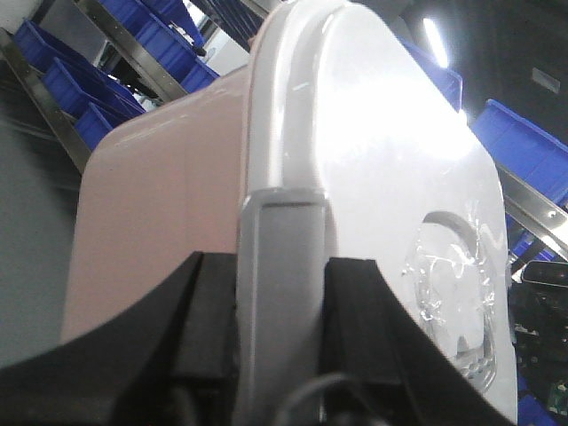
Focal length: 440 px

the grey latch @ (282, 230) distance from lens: 0.103m
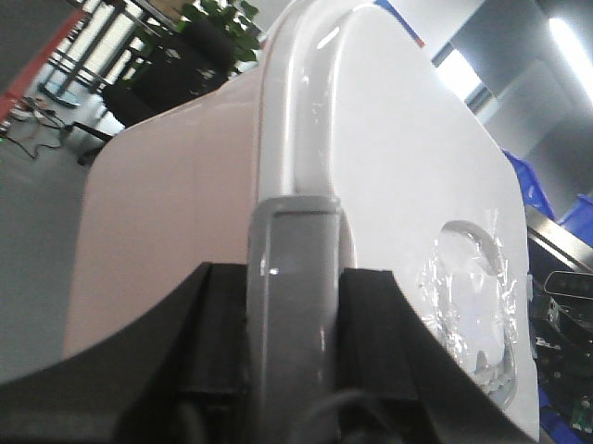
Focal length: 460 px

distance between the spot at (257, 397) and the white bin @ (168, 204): 0.135m
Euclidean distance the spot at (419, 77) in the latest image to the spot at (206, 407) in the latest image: 0.177m
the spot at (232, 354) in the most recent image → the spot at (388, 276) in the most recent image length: 0.041m
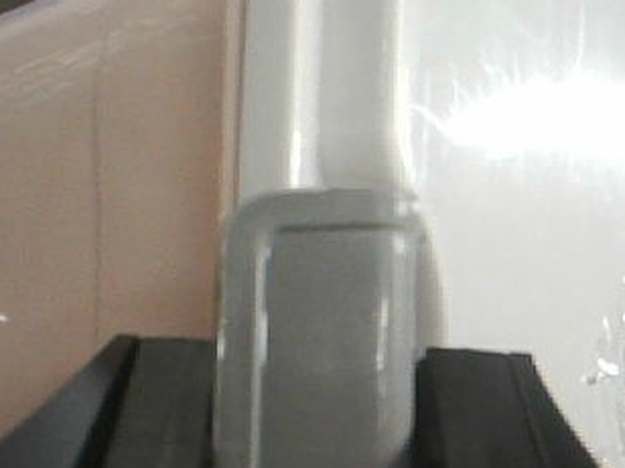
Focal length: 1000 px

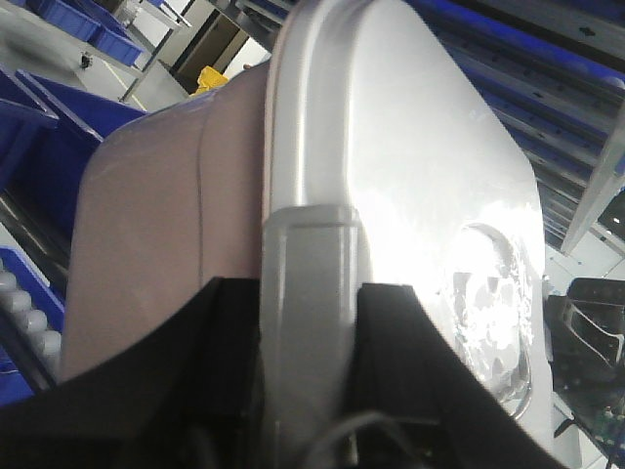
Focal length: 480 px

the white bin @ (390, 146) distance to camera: 0.138m
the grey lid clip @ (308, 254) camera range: 0.099m
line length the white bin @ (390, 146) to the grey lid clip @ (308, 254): 0.054m
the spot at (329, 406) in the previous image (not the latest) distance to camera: 0.101m
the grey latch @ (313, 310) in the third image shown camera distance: 0.105m
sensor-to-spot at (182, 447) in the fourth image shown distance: 0.072m
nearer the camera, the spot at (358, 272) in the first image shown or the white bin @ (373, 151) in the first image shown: The spot at (358, 272) in the first image shown
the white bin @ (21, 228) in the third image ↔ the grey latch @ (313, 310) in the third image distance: 0.075m
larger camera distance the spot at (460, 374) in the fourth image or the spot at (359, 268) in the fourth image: The spot at (359, 268) in the fourth image
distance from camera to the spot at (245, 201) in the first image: 0.109m
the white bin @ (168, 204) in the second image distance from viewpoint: 0.210m
